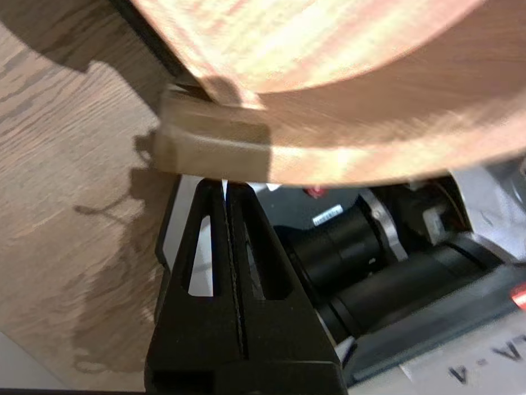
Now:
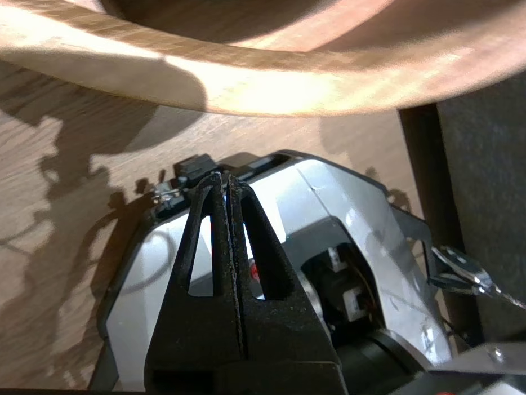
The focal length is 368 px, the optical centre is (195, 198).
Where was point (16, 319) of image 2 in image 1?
[94, 259]
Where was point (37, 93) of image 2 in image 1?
[81, 38]
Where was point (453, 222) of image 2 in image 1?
out of view
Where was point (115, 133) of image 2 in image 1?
[161, 69]
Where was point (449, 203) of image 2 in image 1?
out of view
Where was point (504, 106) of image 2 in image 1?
out of view
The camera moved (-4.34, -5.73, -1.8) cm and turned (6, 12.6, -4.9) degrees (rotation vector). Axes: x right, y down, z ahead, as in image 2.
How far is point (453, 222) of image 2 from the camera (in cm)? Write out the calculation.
Match in image 1: out of view, so can't triangulate
Depth by eye ≈ 82.0 cm
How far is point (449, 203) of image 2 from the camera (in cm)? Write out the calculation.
Match in image 1: out of view, so can't triangulate
Depth by eye ≈ 82.0 cm
